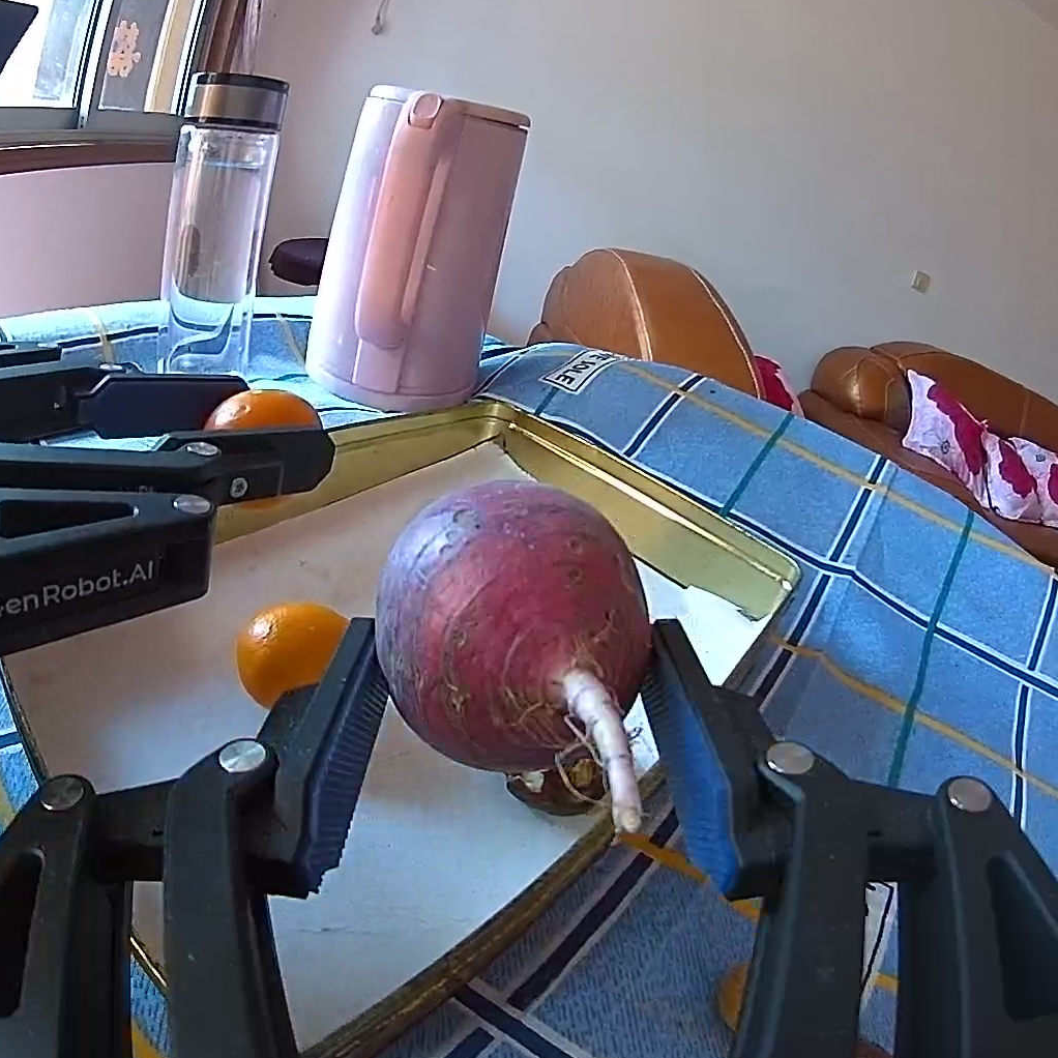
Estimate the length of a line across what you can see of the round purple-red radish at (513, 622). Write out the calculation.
Actual span ~ 4.9 cm
Edge pixels: (501, 772), (526, 481)
Span in pixels = sqrt((526 - 501)**2 + (772 - 481)**2) = 292 px
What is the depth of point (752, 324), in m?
2.482
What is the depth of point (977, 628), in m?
0.300
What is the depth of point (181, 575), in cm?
10.1
